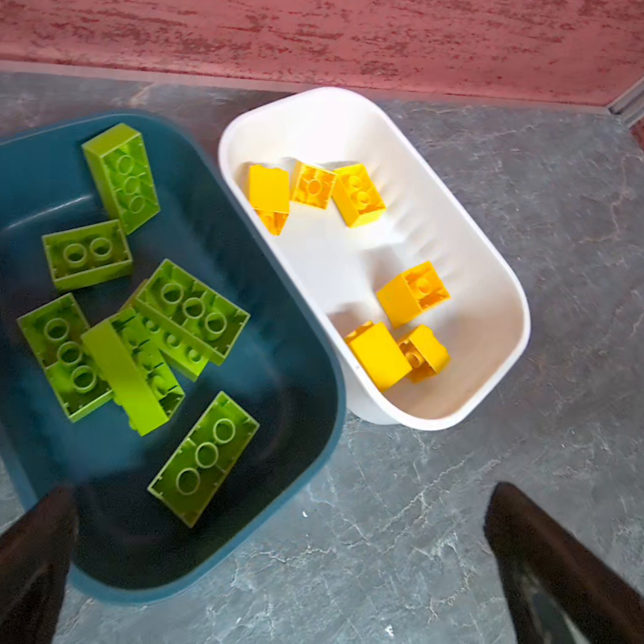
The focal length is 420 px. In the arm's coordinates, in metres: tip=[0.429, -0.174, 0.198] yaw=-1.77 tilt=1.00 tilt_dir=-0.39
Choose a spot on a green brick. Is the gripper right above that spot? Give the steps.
Green brick: pixel (197, 467)
Spot straight below the gripper: (195, 516)
Gap right in the picture ≈ 0.000 m
Gap up in the picture ≈ 0.022 m
Picture right, in the arm's axes = (cos(yaw), sin(yaw)) = (cos(-1.77), sin(-1.77)) = (-0.198, -0.980)
Picture up, in the arm's axes = (-sin(yaw), cos(yaw)) = (0.980, -0.198)
Move = gap right · picture right + gap up · picture up = 0.000 · (-0.198, -0.980) + 0.022 · (0.980, -0.198) = (0.022, -0.004) m
Target = tip + move = (0.429, -0.174) + (0.022, -0.004) = (0.451, -0.178) m
Distance to move = √(0.022² + (-0.004)²) = 0.022 m
Lined up (within 0.02 m)? 0.022 ≥ 0.02, so no
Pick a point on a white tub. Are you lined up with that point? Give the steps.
White tub: pixel (325, 128)
Spot straight below the gripper: (195, 516)
Gap right in the picture ≈ 0.087 m
Gap up in the picture ≈ 0.281 m
Picture right, in the arm's axes = (cos(yaw), sin(yaw)) = (cos(-1.77), sin(-1.77)) = (-0.198, -0.980)
Picture up, in the arm's axes = (-sin(yaw), cos(yaw)) = (0.980, -0.198)
Move = gap right · picture right + gap up · picture up = 0.087 · (-0.198, -0.980) + 0.281 · (0.980, -0.198) = (0.258, -0.141) m
Target = tip + move = (0.429, -0.174) + (0.258, -0.141) = (0.687, -0.315) m
Distance to move = √(0.258² + (-0.141)²) = 0.294 m
Lined up (within 0.02 m)? 0.294 ≥ 0.02, so no
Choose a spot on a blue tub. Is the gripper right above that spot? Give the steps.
Blue tub: pixel (16, 190)
Spot straight below the gripper: (195, 516)
Gap right in the picture ≈ -0.130 m
Gap up in the picture ≈ 0.172 m
Picture right, in the arm's axes = (cos(yaw), sin(yaw)) = (cos(-1.77), sin(-1.77)) = (-0.198, -0.980)
Picture up, in the arm's axes = (-sin(yaw), cos(yaw)) = (0.980, -0.198)
Move = gap right · picture right + gap up · picture up = -0.130 · (-0.198, -0.980) + 0.172 · (0.980, -0.198) = (0.194, 0.093) m
Target = tip + move = (0.429, -0.174) + (0.194, 0.093) = (0.623, -0.081) m
Distance to move = √(0.194² + 0.093²) = 0.215 m
Lined up (within 0.02 m)? 0.215 ≥ 0.02, so no
